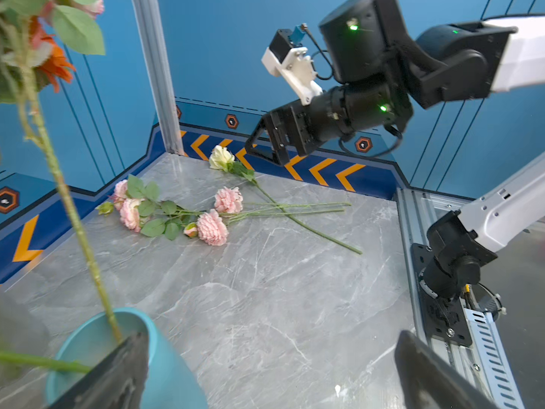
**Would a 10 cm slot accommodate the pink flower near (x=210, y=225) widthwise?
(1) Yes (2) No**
1

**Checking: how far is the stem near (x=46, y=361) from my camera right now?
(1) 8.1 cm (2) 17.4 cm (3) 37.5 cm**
2

